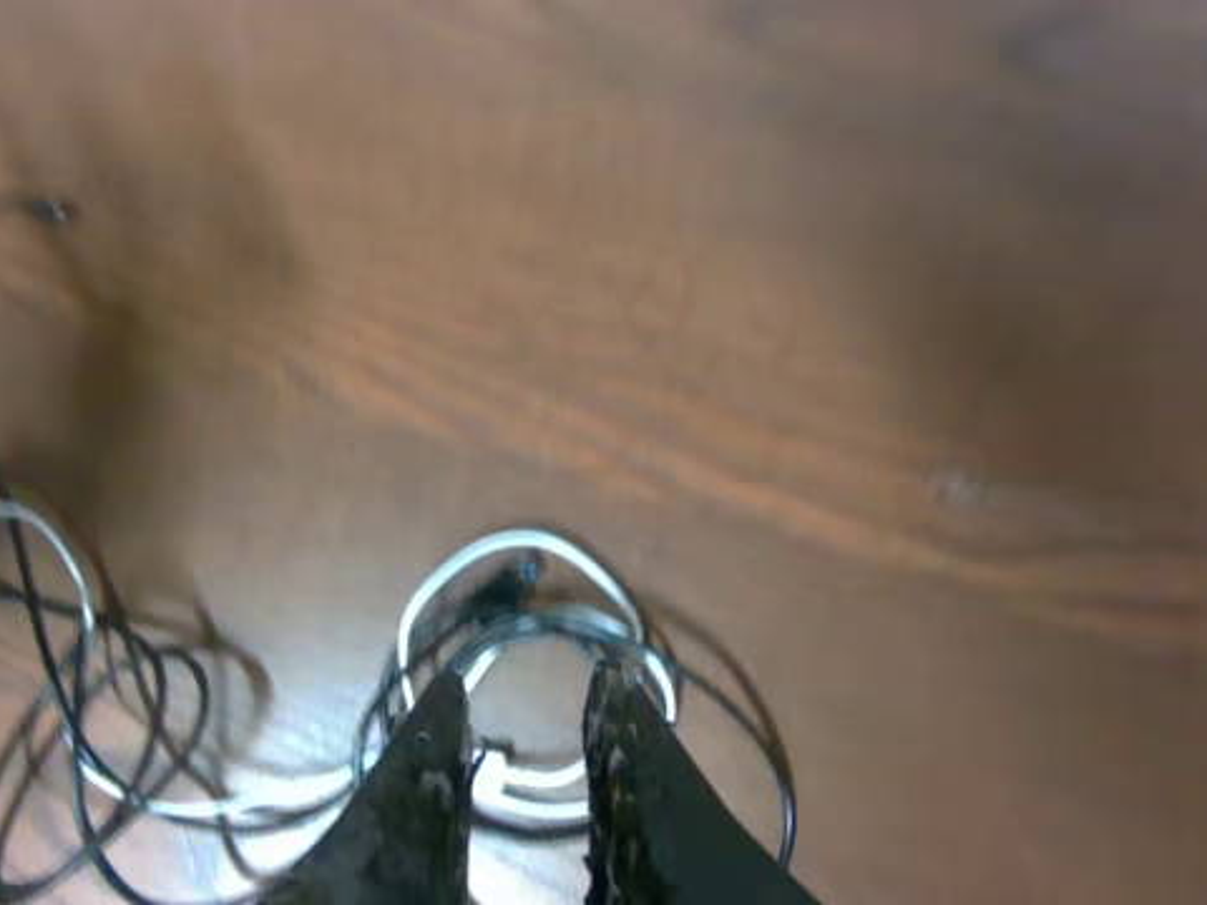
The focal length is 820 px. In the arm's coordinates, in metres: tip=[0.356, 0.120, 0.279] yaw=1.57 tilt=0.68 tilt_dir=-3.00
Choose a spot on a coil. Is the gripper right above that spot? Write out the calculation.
Coil: at (516, 541)
Going straight down, the gripper lands at: (584, 679)
Offset right in the image ≈ -0.031 m
Offset up in the image ≈ 0.062 m
Image right, in the arm's axes = (cos(yaw), sin(yaw)) = (cos(1.57), sin(1.57)) = (0.001, 1.000)
Image up, in the arm's axes = (-sin(yaw), cos(yaw)) = (-1.000, 0.001)
Move = offset right × image right + offset up × image up = -0.031 × (0.001, 1.000) + 0.062 × (-1.000, 0.001) = (-0.062, -0.031) m
New position = tip + move = (0.356, 0.120) + (-0.062, -0.031) = (0.294, 0.089) m
Length of the move = √((-0.062)² + (-0.031)²) = 0.069 m
Lined up (within 0.02 m)? 0.069 ≥ 0.02, so no
